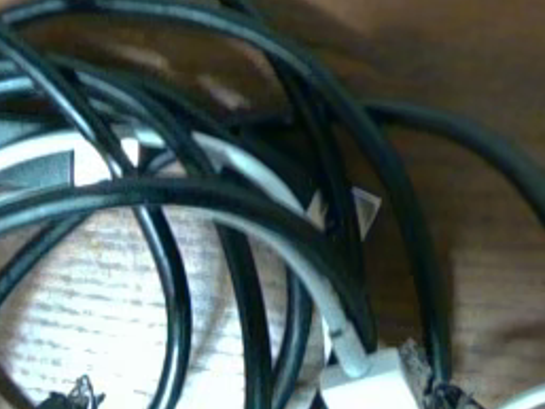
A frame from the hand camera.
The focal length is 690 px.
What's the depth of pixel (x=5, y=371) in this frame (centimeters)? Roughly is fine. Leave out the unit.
15
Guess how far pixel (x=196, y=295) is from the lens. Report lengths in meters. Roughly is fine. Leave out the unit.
0.14
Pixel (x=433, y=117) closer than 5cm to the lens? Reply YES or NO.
NO.
